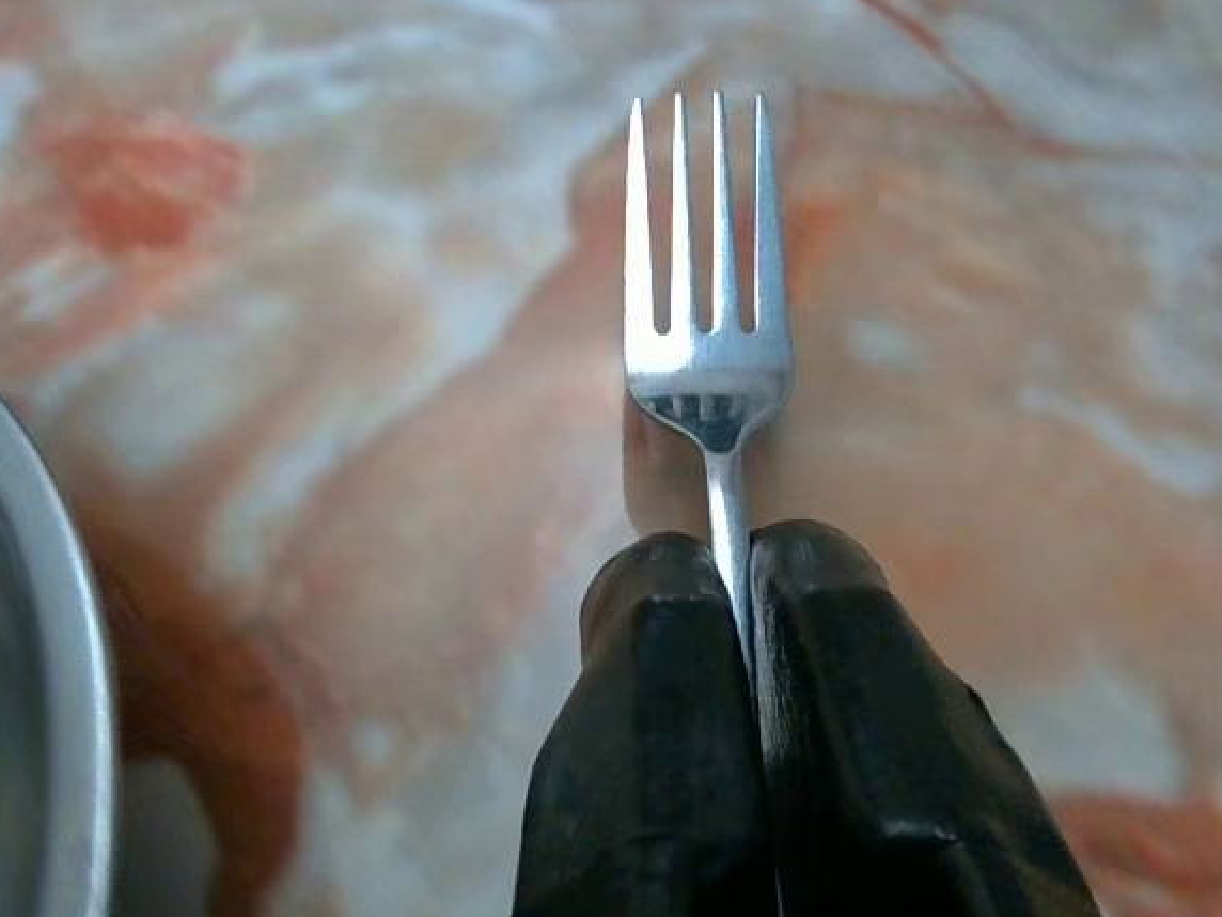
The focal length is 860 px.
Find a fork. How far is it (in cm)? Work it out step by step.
Pixel: (716, 383)
Opposite edges: (629, 385), (791, 385)
Size in the image = 791 − 629 = 162 px
True size ≈ 2.5 cm
Depth = focal length × true size / size in the image = 860 × 2.5 / 162 = 13.3 cm
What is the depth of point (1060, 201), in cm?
15.6
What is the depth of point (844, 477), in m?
0.124
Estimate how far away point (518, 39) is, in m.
0.181
